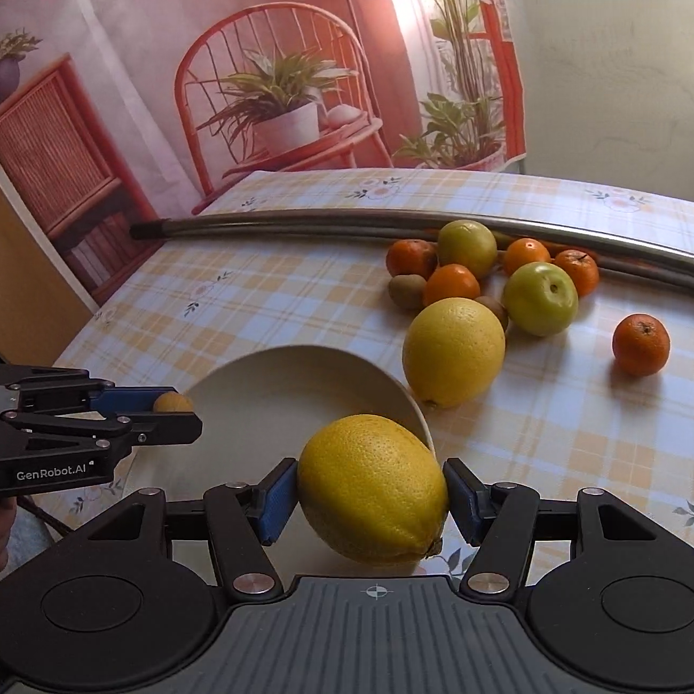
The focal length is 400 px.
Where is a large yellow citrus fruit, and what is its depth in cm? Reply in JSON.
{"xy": [372, 489], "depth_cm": 11.1}
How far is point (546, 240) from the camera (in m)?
0.27
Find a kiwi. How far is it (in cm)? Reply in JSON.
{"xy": [173, 402], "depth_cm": 21.6}
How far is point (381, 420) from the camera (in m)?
0.13
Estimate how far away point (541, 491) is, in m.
0.18
